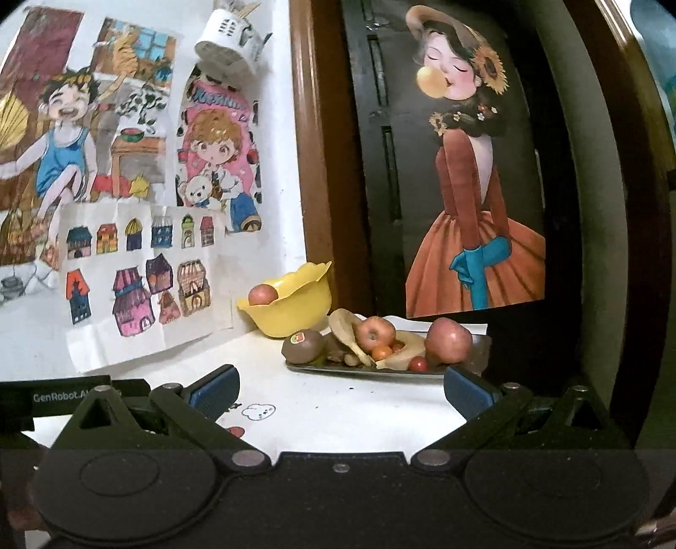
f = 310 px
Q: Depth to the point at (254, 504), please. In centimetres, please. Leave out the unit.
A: 4.2
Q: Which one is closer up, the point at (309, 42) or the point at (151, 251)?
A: point at (151, 251)
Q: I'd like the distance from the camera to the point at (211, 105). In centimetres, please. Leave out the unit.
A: 57.4
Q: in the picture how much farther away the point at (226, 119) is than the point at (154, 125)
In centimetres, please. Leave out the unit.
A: 16.4
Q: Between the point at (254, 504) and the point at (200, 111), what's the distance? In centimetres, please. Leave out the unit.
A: 72.2
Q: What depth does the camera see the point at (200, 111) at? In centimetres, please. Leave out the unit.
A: 55.2
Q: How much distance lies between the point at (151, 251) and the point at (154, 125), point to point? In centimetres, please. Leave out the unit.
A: 24.5
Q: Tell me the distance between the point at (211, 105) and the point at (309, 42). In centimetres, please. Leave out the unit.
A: 37.5
